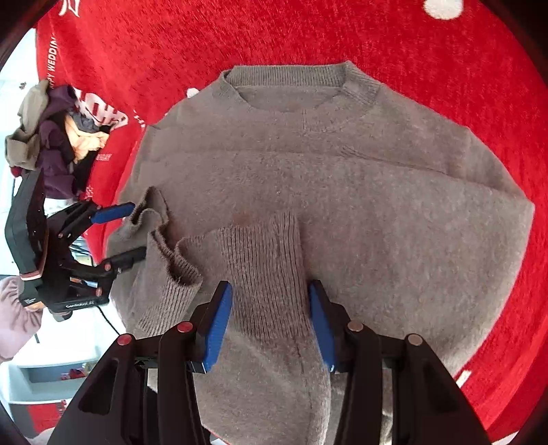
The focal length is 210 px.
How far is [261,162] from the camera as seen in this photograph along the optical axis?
15.6 centimetres

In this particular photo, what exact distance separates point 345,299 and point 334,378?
0.172 feet

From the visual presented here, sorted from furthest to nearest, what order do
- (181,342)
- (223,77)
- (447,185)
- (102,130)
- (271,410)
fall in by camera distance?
(102,130)
(223,77)
(271,410)
(447,185)
(181,342)

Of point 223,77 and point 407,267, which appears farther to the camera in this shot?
point 223,77

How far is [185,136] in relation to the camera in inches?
8.46

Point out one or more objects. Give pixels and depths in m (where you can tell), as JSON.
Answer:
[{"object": "red cloth", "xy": [144, 30]}, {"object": "grey sweater", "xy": [360, 191], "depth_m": 0.118}]

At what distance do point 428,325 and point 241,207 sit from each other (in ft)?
0.49

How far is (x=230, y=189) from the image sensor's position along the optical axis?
6.52 inches

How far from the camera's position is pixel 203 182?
182 mm

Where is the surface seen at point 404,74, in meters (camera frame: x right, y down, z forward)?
(0.101, -0.120, 0.101)

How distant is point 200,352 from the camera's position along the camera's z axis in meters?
0.07

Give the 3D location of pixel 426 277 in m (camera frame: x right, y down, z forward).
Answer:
(0.088, 0.024, 0.094)

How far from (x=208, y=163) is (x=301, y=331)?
16.0 cm

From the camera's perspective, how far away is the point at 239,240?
0.14m

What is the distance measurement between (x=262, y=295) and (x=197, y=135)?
0.18 m

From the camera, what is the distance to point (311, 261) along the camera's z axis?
127mm

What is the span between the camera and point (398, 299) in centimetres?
10.0

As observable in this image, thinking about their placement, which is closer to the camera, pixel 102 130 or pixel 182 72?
pixel 182 72
